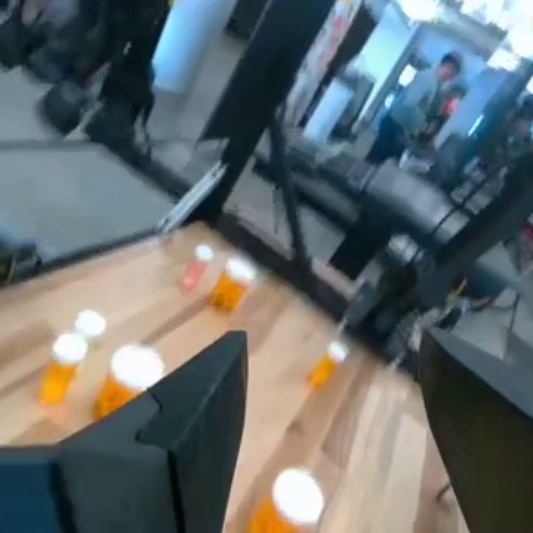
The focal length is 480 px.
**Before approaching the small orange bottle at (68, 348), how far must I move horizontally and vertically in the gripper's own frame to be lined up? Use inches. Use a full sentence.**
The sideways and vertical offset from the gripper's axis to the small orange bottle at (68, 348) is 7.7in left and 5.7in down.

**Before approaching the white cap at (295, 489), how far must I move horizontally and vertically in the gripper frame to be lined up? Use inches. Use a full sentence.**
The sideways and vertical offset from the gripper's axis to the white cap at (295, 489) is 0.3in left and 10.0in down.

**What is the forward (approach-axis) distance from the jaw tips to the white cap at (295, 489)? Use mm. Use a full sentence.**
In the gripper's forward direction, the gap from the tips to the white cap at (295, 489) measures 209mm.

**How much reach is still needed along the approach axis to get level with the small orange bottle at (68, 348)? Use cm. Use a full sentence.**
Projected onto the approach axis, the distance from the fingertips to the small orange bottle at (68, 348) comes to 24.8cm.

